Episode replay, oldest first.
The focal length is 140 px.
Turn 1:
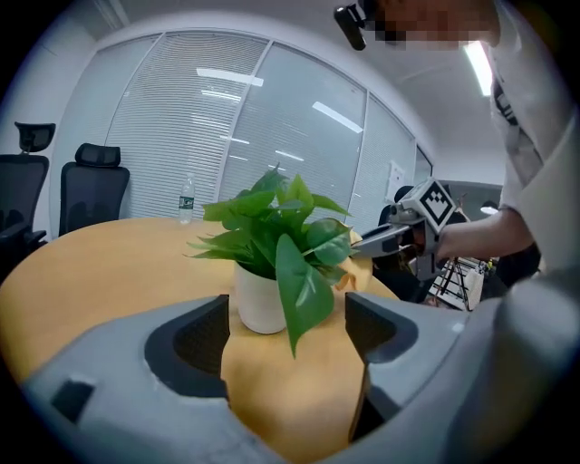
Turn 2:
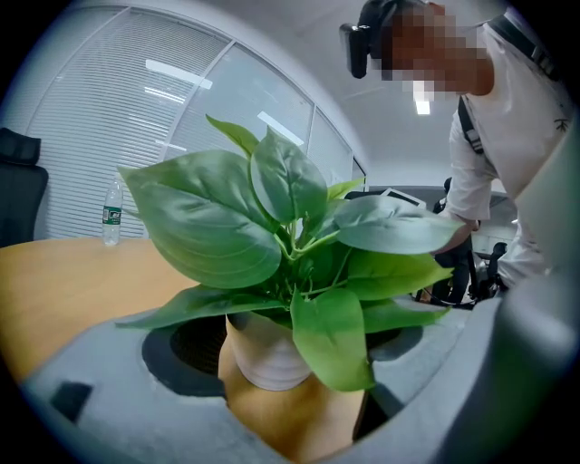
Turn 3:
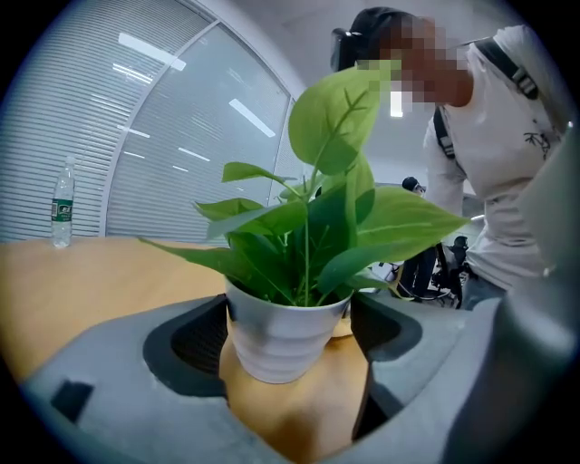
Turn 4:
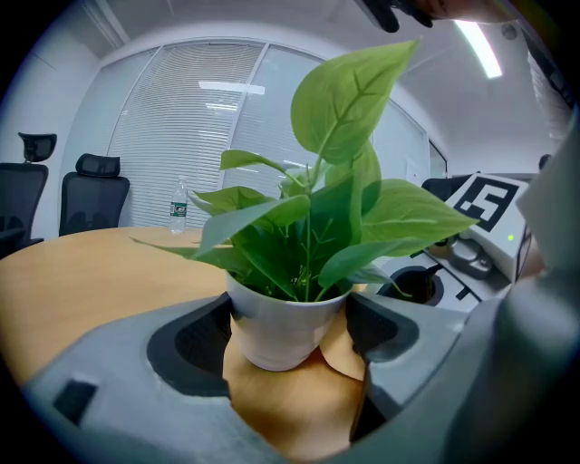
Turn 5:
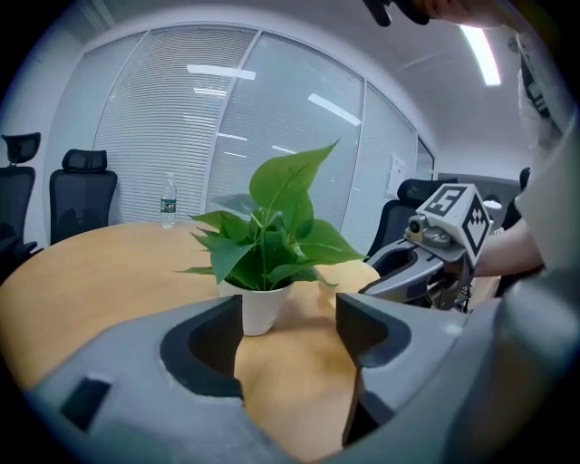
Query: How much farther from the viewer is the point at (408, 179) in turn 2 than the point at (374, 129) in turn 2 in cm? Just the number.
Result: 32.6
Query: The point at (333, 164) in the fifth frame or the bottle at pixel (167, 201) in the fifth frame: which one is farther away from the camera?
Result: point at (333, 164) in the fifth frame
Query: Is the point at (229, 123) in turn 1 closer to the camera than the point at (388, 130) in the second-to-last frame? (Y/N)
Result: Y
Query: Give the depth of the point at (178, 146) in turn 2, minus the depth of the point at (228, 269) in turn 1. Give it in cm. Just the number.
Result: 27.8
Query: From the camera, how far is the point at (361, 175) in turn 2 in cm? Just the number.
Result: 282.9
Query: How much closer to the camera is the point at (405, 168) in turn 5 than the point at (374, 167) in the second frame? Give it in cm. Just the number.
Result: 132.4
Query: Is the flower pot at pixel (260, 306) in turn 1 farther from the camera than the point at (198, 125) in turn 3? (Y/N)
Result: N
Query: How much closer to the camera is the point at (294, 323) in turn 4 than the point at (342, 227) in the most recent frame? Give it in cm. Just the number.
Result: 110.5
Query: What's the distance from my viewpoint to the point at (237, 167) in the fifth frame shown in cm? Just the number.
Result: 81.0
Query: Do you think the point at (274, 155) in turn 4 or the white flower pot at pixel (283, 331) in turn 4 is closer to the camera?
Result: white flower pot at pixel (283, 331) in turn 4
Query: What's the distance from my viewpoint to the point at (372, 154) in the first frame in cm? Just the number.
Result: 122.1
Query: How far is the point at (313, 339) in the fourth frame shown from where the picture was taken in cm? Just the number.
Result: 10.0
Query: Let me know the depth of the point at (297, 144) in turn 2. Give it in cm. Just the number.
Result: 121.5
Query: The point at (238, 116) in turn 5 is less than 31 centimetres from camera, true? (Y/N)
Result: N
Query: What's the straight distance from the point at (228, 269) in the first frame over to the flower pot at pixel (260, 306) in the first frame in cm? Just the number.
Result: 19.4
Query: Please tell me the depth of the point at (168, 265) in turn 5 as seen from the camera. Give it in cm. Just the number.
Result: 25.8
